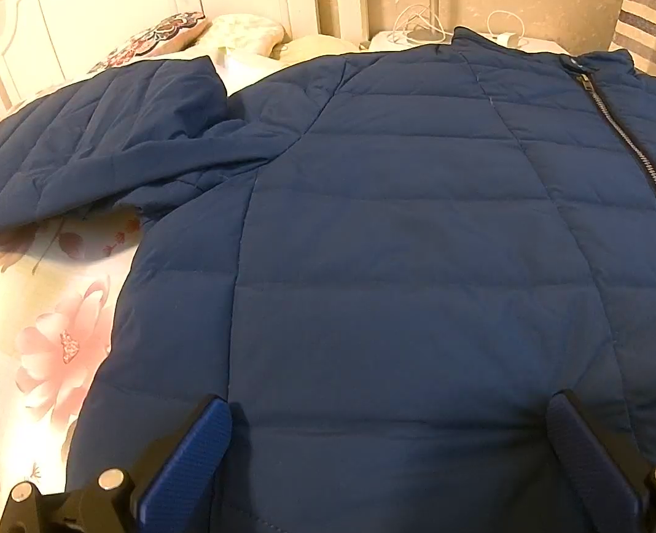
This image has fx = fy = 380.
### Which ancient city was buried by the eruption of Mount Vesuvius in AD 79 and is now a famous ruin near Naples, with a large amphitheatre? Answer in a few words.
Pompeii

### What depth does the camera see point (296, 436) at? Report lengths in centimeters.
10.1 cm.

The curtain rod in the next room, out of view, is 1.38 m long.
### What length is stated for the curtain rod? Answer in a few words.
1.38 m

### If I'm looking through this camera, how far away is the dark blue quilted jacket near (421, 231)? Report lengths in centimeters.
Estimated at 14.4 cm.

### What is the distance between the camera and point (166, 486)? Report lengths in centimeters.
Roughly 6.9 cm from the viewpoint.

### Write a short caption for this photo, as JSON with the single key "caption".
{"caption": "A blue quilted jacket laid out on a bed, seen between two gripper fingers"}

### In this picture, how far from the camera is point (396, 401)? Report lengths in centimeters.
Point (396, 401) sits about 10.2 cm away.

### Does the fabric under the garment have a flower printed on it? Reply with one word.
Yes

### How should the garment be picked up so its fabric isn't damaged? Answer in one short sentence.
Grip a fold of the fabric gently and lift slowly so the stitching isn't pulled or snagged.

